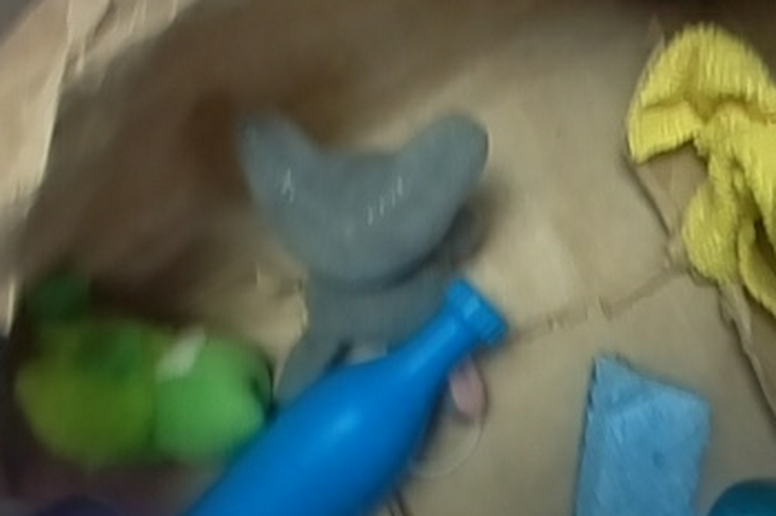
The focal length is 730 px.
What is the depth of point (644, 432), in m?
0.180
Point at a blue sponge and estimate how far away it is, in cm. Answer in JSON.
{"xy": [648, 428], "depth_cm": 18.0}
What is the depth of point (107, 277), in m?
0.207
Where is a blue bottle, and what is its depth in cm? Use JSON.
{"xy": [333, 455], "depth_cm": 17.4}
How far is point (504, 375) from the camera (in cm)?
20.4
